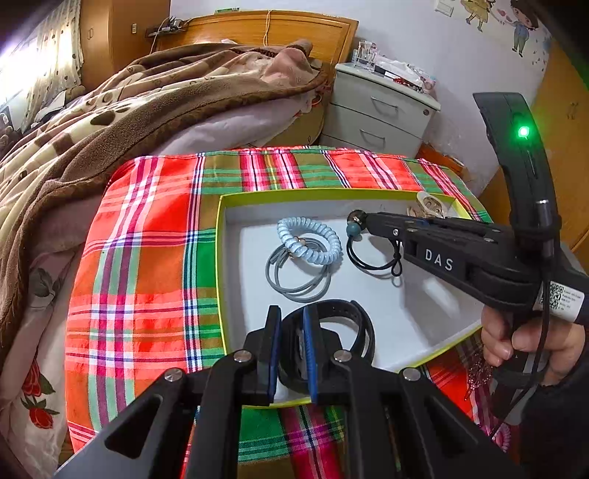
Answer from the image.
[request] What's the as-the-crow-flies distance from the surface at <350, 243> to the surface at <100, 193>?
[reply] around 34.7 cm
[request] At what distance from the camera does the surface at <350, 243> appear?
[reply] around 19.3 cm
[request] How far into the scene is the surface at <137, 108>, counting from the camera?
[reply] around 27.7 cm
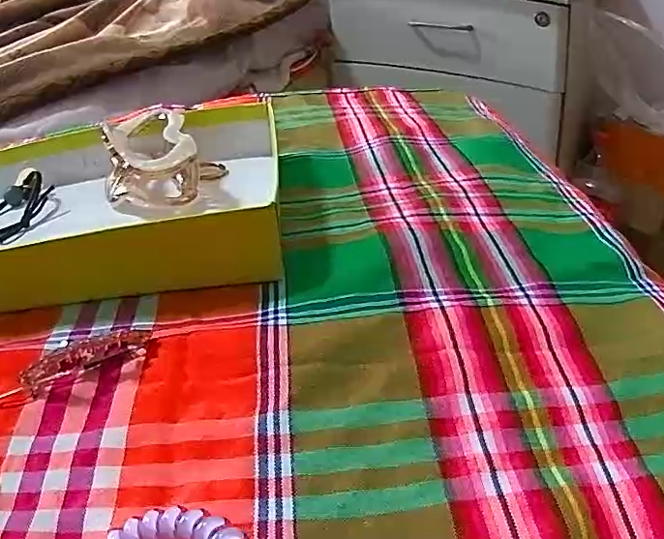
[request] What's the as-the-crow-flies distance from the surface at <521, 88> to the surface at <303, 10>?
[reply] around 37.7 cm
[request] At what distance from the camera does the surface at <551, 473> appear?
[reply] around 15.6 cm
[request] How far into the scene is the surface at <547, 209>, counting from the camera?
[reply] around 29.0 cm
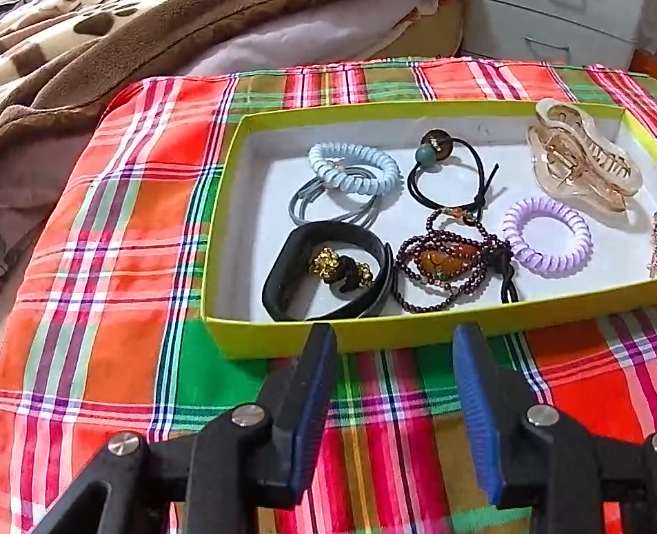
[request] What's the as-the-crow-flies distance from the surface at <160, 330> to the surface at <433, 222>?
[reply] around 15.3 cm
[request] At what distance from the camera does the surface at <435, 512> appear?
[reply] around 14.0 cm
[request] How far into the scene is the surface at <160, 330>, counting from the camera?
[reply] around 19.7 cm
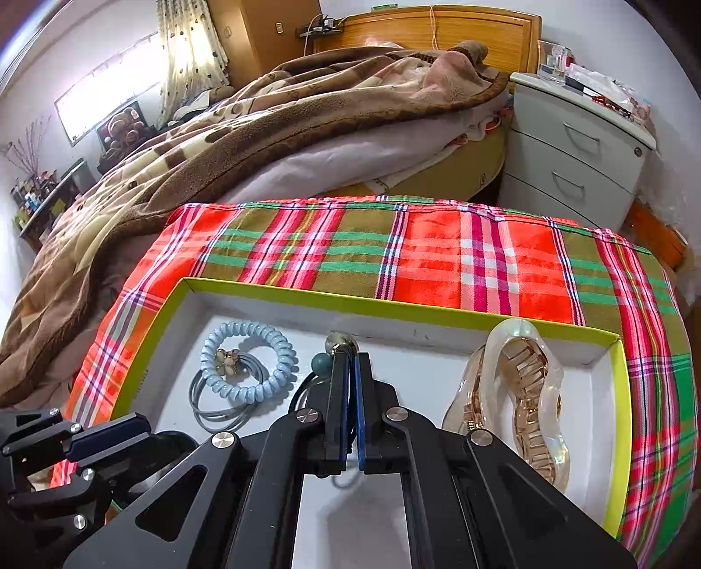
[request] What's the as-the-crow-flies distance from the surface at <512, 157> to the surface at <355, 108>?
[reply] around 46.9 cm
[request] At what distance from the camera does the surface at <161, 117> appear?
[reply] around 137.1 cm
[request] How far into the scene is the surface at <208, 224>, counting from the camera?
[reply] around 24.3 cm
